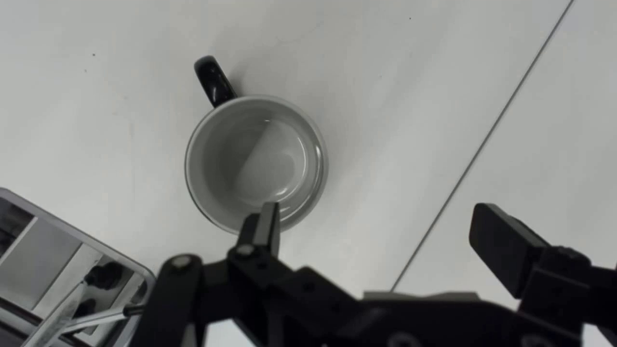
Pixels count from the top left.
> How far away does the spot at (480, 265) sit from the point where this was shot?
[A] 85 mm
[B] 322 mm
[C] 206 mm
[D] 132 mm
B
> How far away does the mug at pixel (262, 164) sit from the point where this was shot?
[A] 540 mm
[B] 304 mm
B
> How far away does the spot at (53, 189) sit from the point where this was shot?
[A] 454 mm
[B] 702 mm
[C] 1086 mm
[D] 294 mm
D
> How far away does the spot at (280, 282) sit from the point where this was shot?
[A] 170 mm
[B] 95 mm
B
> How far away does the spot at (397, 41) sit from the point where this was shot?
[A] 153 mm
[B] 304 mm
B
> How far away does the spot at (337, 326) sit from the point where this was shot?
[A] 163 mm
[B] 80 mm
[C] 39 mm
B
